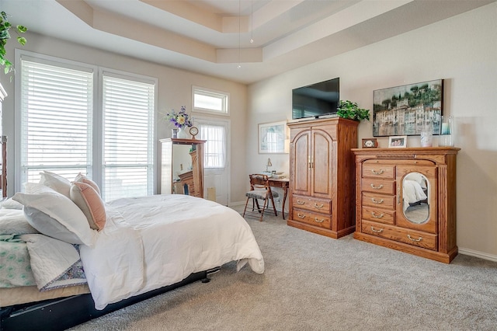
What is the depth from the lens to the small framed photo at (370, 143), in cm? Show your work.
Opposite edges: (361, 143), (378, 142)
Real size across the line of sight ≈ 23.1 cm
Size in the image = sqrt((378 - 361)^2 + (143 - 142)^2) = 17 px
Focal length ≈ 250 px
Distance from the camera = focal length * real size / size in the image = 250 * 23.1 / 17 = 339.7 cm
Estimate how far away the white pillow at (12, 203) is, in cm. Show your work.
Opposite edges: (0, 204), (22, 205)
Real size across the line of sight ≈ 18.9 cm
Size in the image = sqrt((22 - 0)^2 + (205 - 204)^2) = 22 px
Distance from the camera = focal length * real size / size in the image = 250 * 18.9 / 22 = 214.8 cm
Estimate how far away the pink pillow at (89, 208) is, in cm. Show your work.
Opposite edges: (72, 182), (104, 227)
Real size across the line of sight ≈ 41.0 cm
Size in the image = sqrt((104 - 72)^2 + (227 - 182)^2) = 55 px
Distance from the camera = focal length * real size / size in the image = 250 * 41.0 / 55 = 186.4 cm
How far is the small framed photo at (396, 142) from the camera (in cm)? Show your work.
Opposite edges: (388, 141), (406, 141)
Real size across the line of sight ≈ 24.4 cm
Size in the image = 406 - 388 = 18 px
Distance from the camera = focal length * real size / size in the image = 250 * 24.4 / 18 = 338.9 cm
